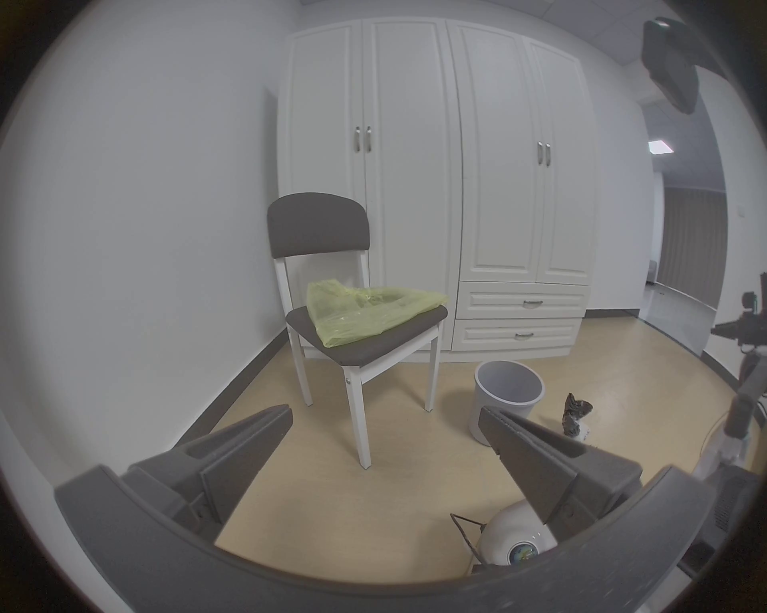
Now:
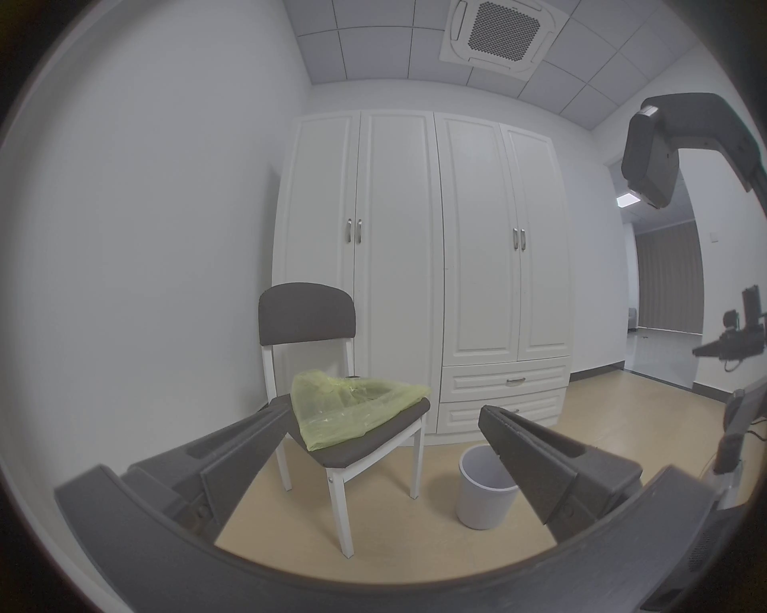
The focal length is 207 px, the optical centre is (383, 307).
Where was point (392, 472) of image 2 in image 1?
[407, 386]
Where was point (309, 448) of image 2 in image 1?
[326, 344]
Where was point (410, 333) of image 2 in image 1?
[426, 245]
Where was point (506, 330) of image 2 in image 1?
[526, 248]
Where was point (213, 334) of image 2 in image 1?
[225, 261]
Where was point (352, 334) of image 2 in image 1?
[367, 246]
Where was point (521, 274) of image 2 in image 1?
[545, 191]
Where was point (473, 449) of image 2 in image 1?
[488, 363]
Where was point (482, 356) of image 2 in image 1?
[500, 273]
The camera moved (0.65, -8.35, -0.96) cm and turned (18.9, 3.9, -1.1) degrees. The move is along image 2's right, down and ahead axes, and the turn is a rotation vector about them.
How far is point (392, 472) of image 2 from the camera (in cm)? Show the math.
Match in image 1: (407, 386)
Lens distortion: too large to triangulate
Depth by eye ≈ 75.0 cm
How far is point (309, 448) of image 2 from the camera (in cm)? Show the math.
Match in image 1: (326, 344)
Lens distortion: too large to triangulate
Depth by eye ≈ 32.9 cm
